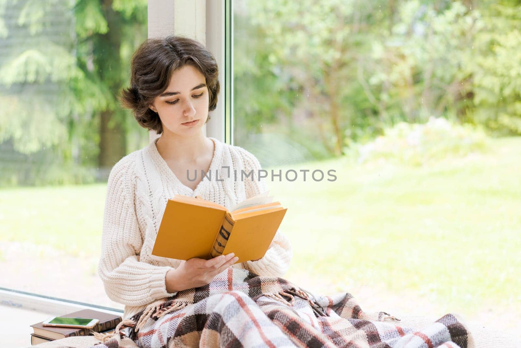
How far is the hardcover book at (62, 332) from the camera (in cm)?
171.8
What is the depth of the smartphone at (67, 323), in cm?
169.8
